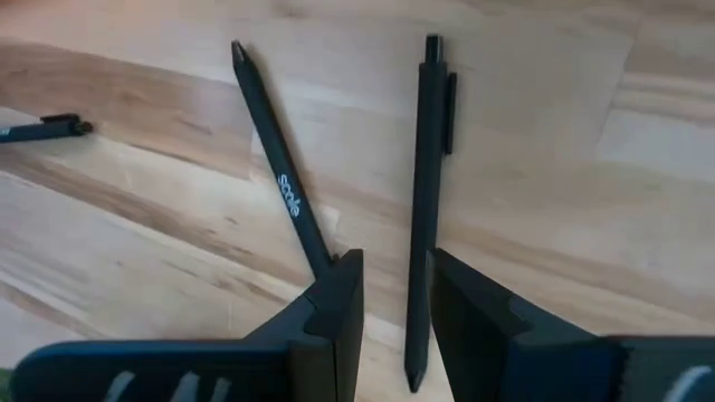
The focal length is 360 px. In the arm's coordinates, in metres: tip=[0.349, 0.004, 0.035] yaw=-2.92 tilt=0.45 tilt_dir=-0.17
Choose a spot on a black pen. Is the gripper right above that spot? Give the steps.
Black pen: at (244, 67)
Where the gripper would land: (429, 231)
Error right in the image ≈ -0.084 m
Error up in the image ≈ 0.066 m
Image right, in the arm's axes = (cos(yaw), sin(yaw)) = (cos(-2.92), sin(-2.92)) = (-0.976, -0.220)
Image up, in the arm's axes = (-sin(yaw), cos(yaw)) = (0.220, -0.976)
Move = error right · image right + error up · image up = -0.084 · (-0.976, -0.220) + 0.066 · (0.220, -0.976) = (0.097, -0.046) m
Goal = tip + move = (0.349, 0.004) + (0.097, -0.046) = (0.446, -0.042) m
Distance to move = √(0.097² + (-0.046)²) = 0.107 m
Lined up (within 0.02 m)? 0.107 ≥ 0.02, so no
